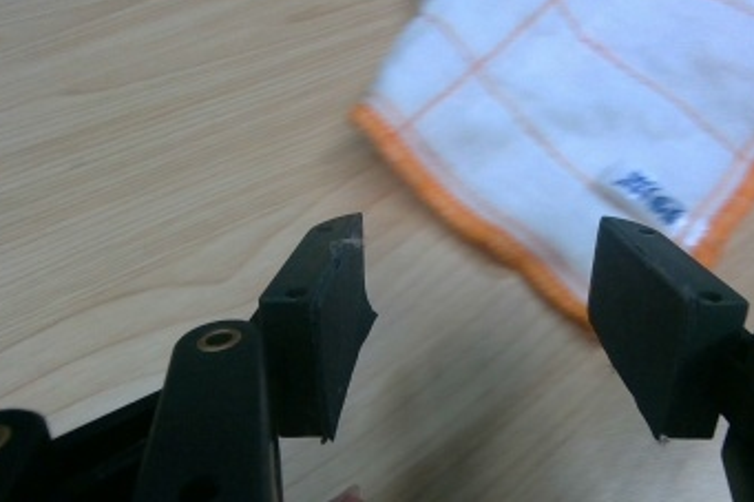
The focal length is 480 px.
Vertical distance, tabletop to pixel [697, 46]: 18 millimetres
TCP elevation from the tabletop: 27 millimetres
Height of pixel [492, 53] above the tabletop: 25 millimetres
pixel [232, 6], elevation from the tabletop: 0 millimetres
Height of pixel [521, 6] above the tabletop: 29 millimetres
